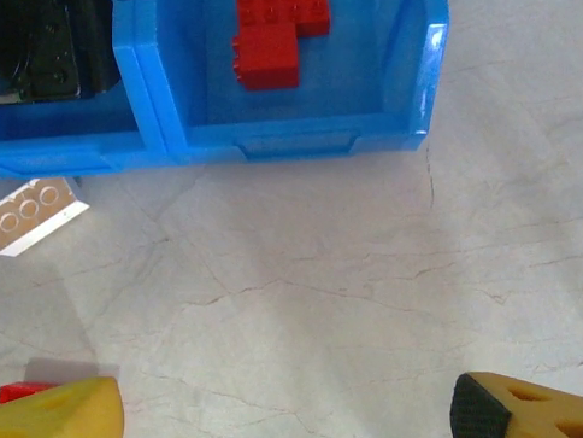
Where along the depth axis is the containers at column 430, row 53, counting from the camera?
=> 235 millimetres.
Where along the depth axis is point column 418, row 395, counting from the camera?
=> 302 millimetres.
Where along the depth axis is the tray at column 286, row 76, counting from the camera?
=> 320 millimetres.
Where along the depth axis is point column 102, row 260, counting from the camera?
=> 326 millimetres.
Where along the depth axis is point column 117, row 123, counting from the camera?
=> 339 millimetres.
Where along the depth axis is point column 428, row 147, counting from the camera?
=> 330 millimetres.
